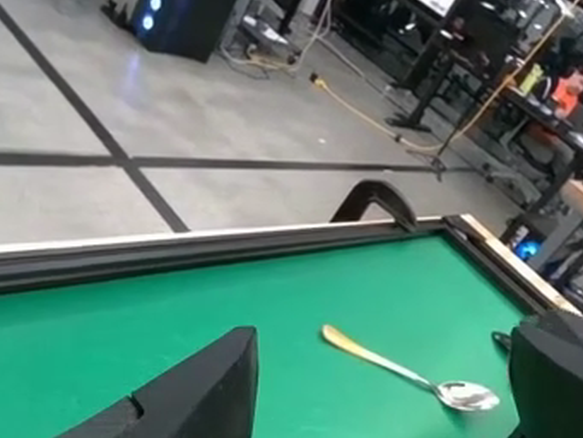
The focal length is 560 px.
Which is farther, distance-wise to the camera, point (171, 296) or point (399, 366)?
point (399, 366)

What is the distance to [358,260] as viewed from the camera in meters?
0.603

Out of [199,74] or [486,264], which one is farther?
[199,74]

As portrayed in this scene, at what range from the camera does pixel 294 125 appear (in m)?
3.375

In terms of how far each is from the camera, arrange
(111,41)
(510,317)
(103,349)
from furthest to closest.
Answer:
(111,41), (510,317), (103,349)

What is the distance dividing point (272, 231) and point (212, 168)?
6.403 ft

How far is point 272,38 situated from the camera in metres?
4.046

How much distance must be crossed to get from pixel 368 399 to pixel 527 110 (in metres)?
3.692

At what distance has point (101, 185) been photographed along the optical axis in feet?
6.412

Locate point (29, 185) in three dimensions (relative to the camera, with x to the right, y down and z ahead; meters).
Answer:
(-0.802, -0.099, 1.777)

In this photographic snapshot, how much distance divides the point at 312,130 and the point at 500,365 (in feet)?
9.746

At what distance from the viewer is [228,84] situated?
11.091ft

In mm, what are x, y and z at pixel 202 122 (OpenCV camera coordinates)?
(-426, -465, 2774)

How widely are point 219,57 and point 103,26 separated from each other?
79.5cm

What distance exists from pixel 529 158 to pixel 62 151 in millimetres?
3547

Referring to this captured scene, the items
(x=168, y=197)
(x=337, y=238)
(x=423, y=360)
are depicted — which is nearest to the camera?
(x=423, y=360)

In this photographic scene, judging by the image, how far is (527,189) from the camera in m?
4.334

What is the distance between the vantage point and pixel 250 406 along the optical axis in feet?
0.314

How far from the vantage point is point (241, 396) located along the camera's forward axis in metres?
0.090

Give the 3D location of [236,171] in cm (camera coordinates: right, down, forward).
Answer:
(-23.9, -20.6, 252.8)

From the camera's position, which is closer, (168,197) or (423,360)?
(423,360)

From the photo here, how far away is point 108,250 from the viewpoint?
1.323 ft

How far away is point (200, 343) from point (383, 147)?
11.856ft
